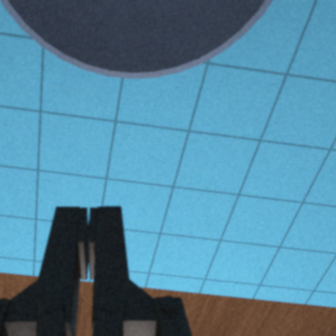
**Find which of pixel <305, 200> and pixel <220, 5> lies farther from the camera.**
Pixel <305, 200>.

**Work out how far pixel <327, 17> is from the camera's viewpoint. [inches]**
About 10 inches.

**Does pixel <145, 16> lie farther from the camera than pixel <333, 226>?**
No.

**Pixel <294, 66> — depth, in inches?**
About 10 inches.

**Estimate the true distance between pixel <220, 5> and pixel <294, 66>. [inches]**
About 3 inches.

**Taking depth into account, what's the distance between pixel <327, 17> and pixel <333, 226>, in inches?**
About 6 inches.

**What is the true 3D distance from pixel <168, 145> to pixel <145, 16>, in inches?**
About 3 inches.

